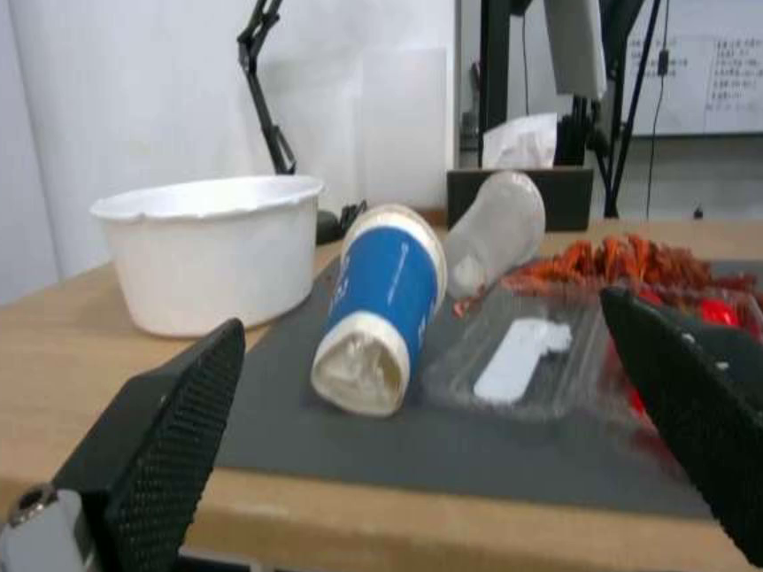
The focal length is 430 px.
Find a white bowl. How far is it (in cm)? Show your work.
Position in the image: (211, 249)
Opposite edges: (115, 270), (315, 242)
Apparent size = sqrt((315 - 115)^2 + (270 - 242)^2) = 202 px
Real size ≈ 19.0 cm
Distance = focal length * real size / apparent size = 430 * 19.0 / 202 = 40.4 cm
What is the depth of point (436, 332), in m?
0.392
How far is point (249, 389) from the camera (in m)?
0.323
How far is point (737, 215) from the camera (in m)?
2.469
